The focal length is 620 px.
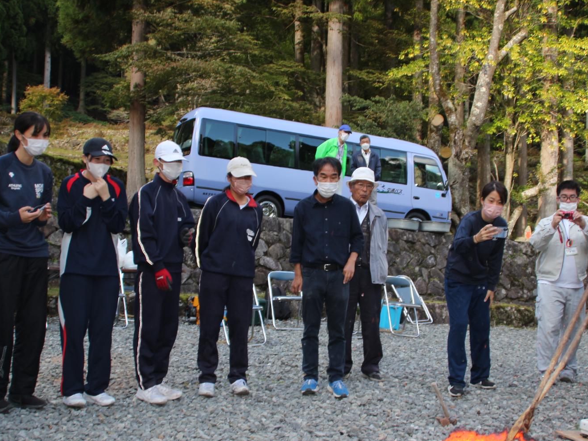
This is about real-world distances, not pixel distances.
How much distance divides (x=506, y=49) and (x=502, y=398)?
12409mm

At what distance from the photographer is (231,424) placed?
4.59 metres

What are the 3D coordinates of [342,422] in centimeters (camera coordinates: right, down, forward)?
(37, 154, 468)

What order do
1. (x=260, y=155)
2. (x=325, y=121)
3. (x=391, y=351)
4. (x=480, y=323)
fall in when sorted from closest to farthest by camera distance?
(x=480, y=323)
(x=391, y=351)
(x=260, y=155)
(x=325, y=121)

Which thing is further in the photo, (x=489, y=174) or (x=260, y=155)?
(x=489, y=174)

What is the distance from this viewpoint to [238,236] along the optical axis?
5366mm

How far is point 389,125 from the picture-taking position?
18.2 metres

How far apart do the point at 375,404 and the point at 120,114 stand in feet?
82.8

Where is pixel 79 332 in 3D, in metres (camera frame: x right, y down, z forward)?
(-1.60, 0.84, 4.73)

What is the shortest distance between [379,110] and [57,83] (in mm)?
27510

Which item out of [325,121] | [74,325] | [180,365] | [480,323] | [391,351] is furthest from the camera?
[325,121]

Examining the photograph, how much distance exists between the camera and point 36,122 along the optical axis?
467 cm

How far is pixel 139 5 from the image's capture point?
1686 cm

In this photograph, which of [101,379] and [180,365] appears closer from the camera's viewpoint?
[101,379]

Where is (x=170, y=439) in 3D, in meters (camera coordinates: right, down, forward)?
(-0.84, 1.48, 4.22)

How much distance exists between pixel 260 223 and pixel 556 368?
126 inches

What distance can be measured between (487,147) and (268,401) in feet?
53.3

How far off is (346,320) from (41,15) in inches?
1387

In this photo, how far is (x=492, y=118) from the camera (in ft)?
61.5

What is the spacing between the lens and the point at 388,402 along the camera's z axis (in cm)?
527

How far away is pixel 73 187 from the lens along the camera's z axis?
4826 mm

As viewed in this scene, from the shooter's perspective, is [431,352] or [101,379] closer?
[101,379]

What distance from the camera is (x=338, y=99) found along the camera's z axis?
58.0 feet
